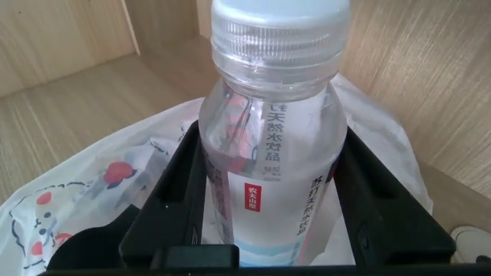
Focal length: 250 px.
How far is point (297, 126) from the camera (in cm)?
7.7
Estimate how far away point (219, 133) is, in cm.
8.5
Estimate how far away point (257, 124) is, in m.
0.08
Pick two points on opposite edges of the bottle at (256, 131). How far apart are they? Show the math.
Physical span ≈ 5.3 cm
Edge pixels: (200, 130), (345, 134)
Apparent span = √((345 − 200)² + (134 − 130)²) = 145 px
